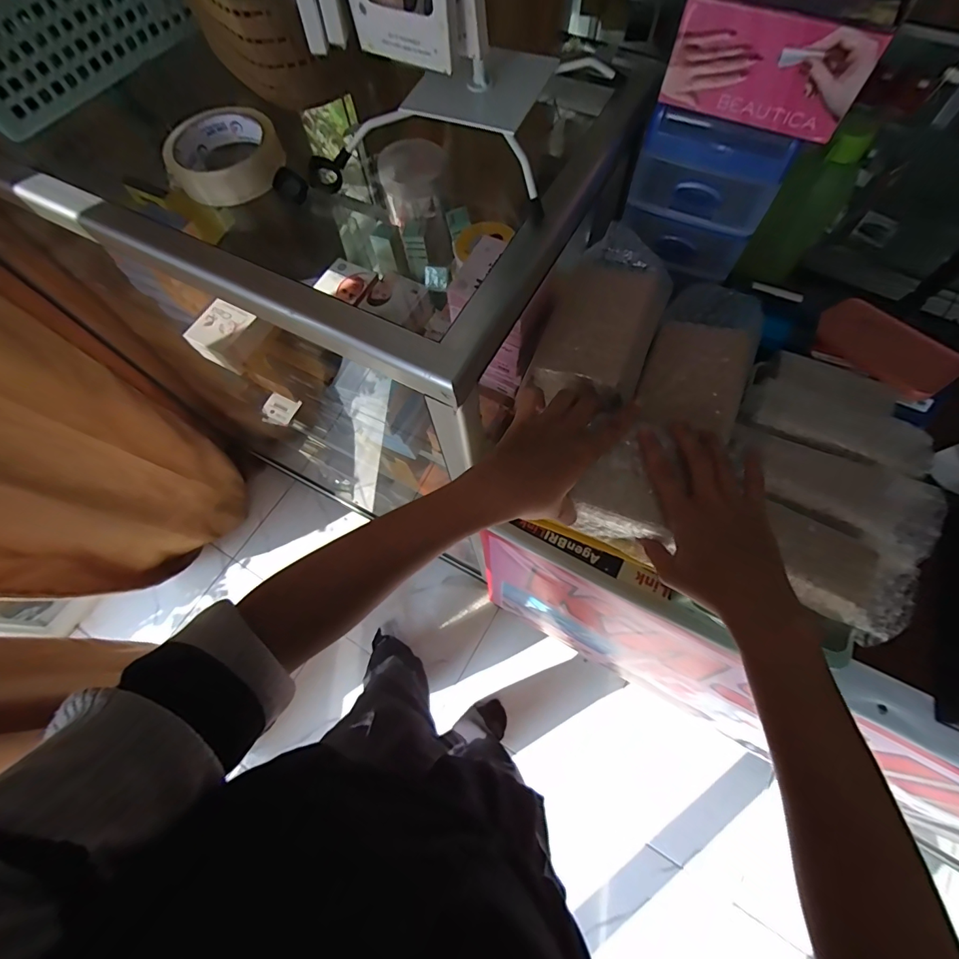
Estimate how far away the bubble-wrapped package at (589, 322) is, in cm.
41.2
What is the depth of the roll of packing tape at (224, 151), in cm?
40.0
